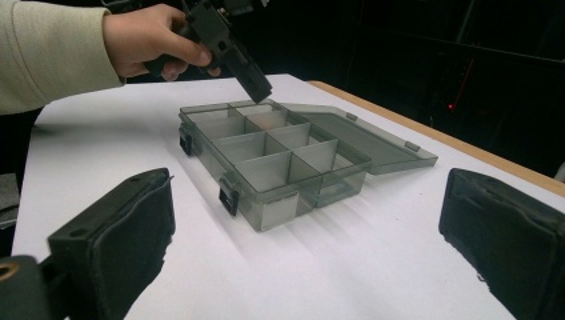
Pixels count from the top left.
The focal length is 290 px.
Of the spot at pixel (x=223, y=23) and the spot at pixel (x=115, y=206), the one in front from the camera's view is the spot at pixel (x=115, y=206).
The distance between the lens and the spot at pixel (x=93, y=188) is twenty-seven centimetres.
In the comparison between the box @ (x=280, y=160) and the spot at pixel (x=255, y=306), the closer to the camera is the spot at pixel (x=255, y=306).
